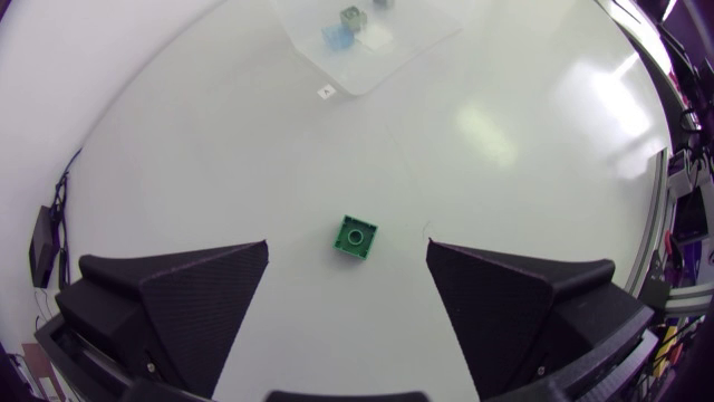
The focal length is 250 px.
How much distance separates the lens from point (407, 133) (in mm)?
262

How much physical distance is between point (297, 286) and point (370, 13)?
379 mm

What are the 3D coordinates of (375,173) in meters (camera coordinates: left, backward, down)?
(-0.029, -0.253, -0.008)

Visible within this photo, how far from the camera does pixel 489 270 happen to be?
2.43 inches

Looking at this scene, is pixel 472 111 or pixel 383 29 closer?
pixel 472 111

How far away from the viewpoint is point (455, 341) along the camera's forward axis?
7.73 inches

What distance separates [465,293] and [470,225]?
0.177 meters

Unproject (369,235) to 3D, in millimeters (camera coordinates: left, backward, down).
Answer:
(-21, -219, 47)

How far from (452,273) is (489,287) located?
0.023 meters

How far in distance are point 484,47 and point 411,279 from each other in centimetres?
33.0

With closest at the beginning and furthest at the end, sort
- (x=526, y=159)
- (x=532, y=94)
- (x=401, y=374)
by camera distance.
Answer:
1. (x=401, y=374)
2. (x=526, y=159)
3. (x=532, y=94)

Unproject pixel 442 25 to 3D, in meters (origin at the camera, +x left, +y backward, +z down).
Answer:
(-0.145, -0.309, -0.237)

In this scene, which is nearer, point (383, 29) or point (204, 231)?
point (204, 231)

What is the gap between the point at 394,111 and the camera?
272 mm

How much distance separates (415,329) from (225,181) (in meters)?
0.256

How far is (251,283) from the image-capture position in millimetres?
88

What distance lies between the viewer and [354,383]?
0.636 feet

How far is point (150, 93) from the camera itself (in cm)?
33.6

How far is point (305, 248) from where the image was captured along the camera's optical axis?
23.9 cm

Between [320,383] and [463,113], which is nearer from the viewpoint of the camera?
[320,383]

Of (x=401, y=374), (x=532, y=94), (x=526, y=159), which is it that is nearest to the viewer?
(x=401, y=374)

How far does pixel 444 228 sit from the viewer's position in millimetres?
231

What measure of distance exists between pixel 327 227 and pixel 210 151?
17.6 cm
